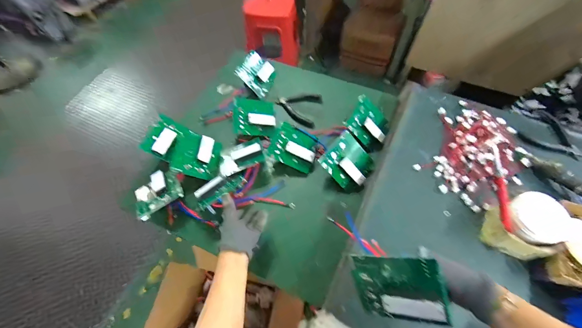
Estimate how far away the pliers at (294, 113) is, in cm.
86.1
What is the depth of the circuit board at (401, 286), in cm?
38.1
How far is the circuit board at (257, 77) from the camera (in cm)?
87.5
